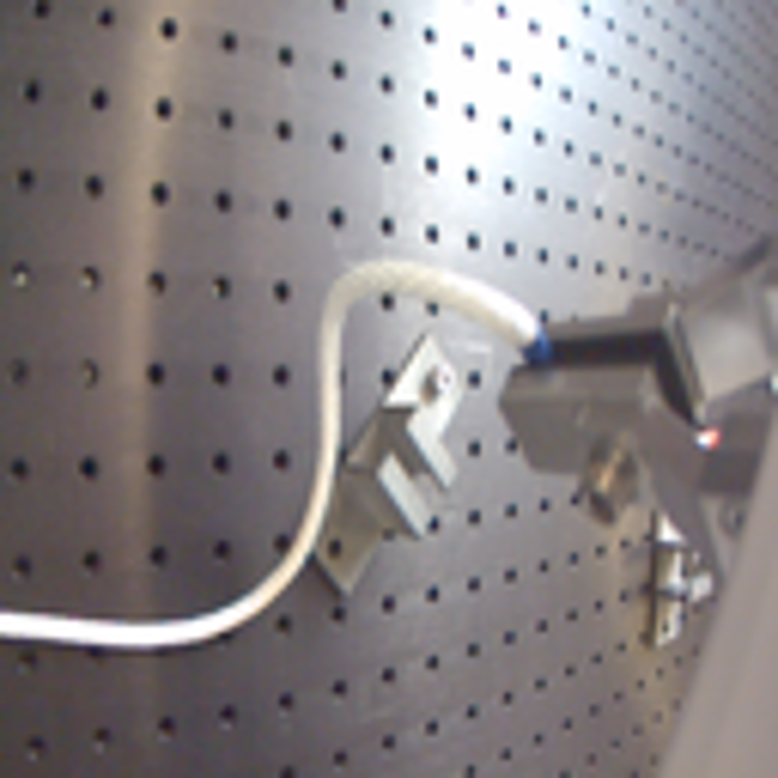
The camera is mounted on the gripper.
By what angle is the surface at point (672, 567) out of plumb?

86°

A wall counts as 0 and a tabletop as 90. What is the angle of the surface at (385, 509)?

2°

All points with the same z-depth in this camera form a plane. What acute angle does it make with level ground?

34°

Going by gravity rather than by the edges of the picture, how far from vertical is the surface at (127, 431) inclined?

90°

